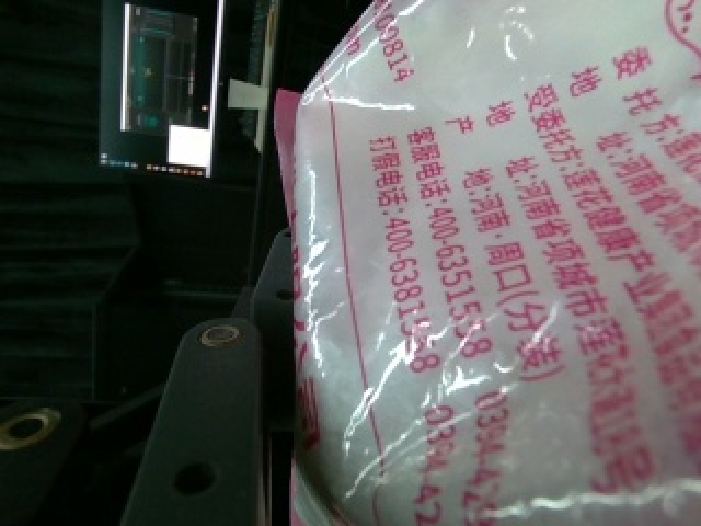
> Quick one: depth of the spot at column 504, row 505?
approx. 6 centimeters
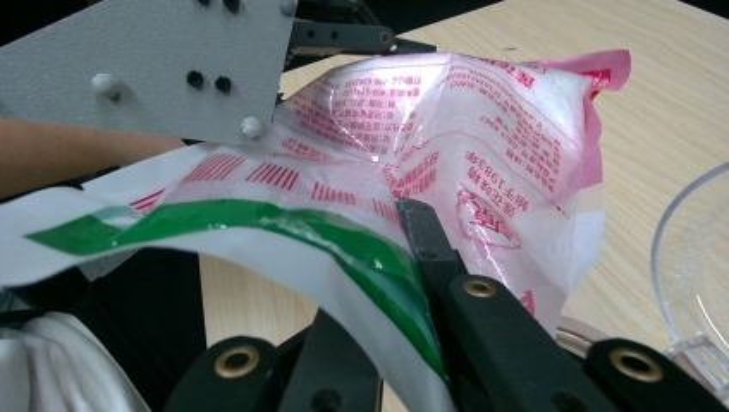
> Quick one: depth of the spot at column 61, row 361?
approx. 29 centimeters
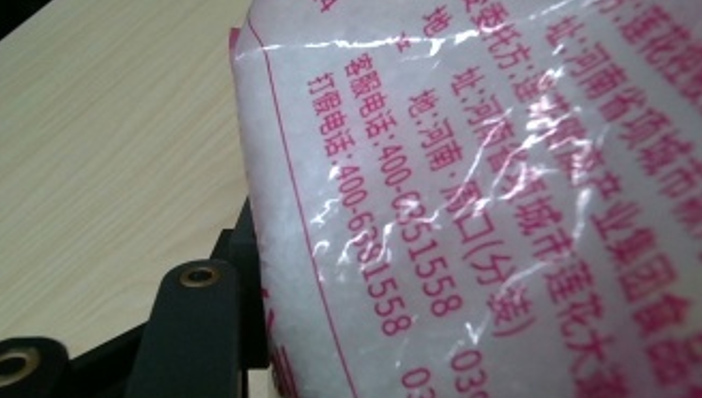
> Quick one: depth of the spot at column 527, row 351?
approx. 6 centimeters
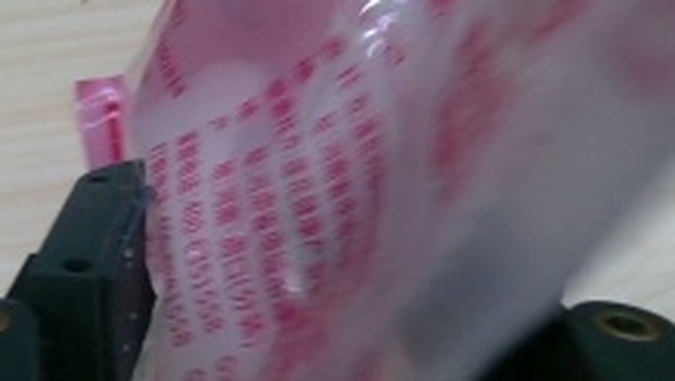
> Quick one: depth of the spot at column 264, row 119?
approx. 9 centimeters
